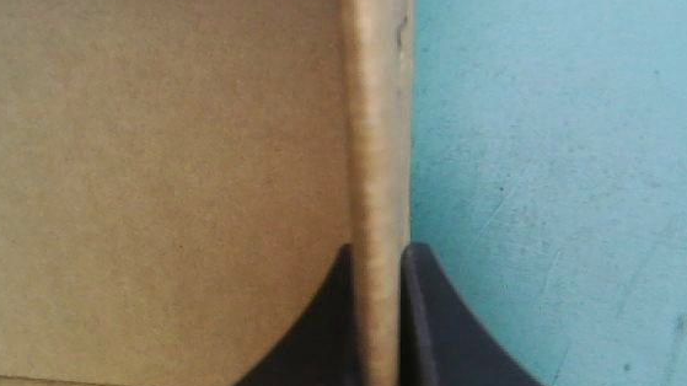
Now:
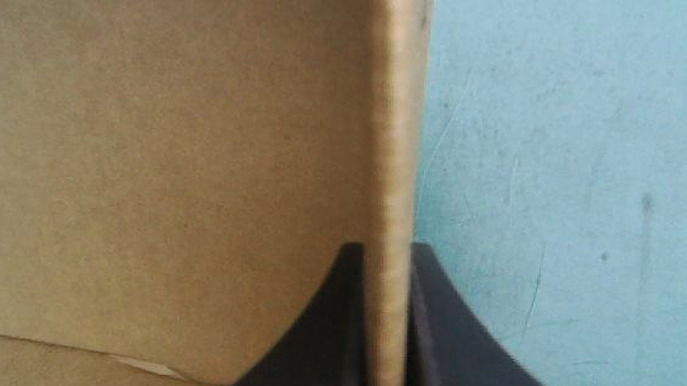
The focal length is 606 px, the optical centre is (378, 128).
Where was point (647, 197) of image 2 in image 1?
[682, 317]
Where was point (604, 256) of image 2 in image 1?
[626, 366]
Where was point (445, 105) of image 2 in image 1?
[499, 187]
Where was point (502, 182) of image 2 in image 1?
[539, 271]
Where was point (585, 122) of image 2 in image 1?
[634, 230]
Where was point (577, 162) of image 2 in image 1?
[617, 268]
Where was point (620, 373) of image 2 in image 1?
out of view
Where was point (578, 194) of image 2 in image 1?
[613, 300]
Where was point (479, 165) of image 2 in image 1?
[521, 250]
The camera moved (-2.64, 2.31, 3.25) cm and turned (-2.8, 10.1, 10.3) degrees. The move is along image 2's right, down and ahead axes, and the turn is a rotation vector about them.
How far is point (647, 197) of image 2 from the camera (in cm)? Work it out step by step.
In image 1: (682, 317)
Lens distortion: small
Without the rotation = (682, 317) rotated by (2.8, -10.1, -10.3) degrees = (579, 230)
Shift in x = 579 - 647 = -68 px
Pixels from centre = 579 - 378 = 201 px
Depth = (focal length * move right - pixels from centre * move ahead) / shift = (606 * (-2.64) - 201 * 3.25) / (-68) = (-1599.84 - 653.25) / (-68) = -2253.09 / (-68) = 33.1 cm
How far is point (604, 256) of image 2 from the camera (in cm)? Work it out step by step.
In image 1: (626, 366)
Lens distortion: small
Without the rotation = (626, 366) rotated by (2.8, -10.1, -10.3) degrees = (539, 285)
Shift in x = 539 - 604 = -65 px
Pixels from centre = 539 - 378 = 161 px
Depth = (focal length * move right - pixels from centre * move ahead) / shift = (606 * (-2.64) - 161 * 3.25) / (-65) = (-1599.84 - 523.25) / (-65) = -2123.09 / (-65) = 32.7 cm
